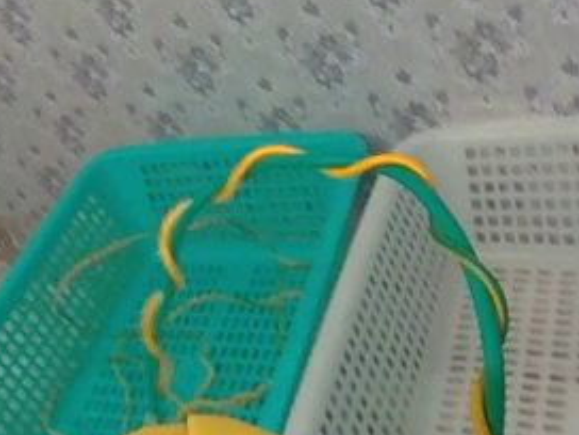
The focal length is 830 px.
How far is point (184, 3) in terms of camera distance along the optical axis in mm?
654

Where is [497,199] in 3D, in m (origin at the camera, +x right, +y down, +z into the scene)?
(0.152, -0.015, 0.643)

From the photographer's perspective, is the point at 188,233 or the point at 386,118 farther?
the point at 188,233

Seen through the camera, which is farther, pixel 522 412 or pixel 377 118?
pixel 377 118

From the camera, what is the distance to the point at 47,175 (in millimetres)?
867

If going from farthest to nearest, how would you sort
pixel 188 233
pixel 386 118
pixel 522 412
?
pixel 188 233
pixel 386 118
pixel 522 412

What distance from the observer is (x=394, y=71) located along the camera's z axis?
632mm

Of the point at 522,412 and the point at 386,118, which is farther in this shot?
the point at 386,118

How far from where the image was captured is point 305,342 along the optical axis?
50.9 centimetres

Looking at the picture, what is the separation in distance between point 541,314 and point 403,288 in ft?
0.33

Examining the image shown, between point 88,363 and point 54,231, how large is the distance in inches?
4.42

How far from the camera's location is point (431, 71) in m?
0.62

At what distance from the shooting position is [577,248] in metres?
0.64

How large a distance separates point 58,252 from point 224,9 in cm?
24.1

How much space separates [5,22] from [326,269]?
0.40 m

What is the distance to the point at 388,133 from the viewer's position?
2.210 feet

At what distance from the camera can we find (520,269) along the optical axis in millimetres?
645

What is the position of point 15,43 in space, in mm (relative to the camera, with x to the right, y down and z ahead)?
(-257, -163, 749)

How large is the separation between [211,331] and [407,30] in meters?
0.28

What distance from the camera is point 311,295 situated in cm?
53.6

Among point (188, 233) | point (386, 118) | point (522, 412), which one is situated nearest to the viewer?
point (522, 412)

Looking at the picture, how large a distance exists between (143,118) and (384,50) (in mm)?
246

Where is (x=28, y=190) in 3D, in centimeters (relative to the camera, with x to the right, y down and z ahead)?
(-29.0, -2.9, 89.8)
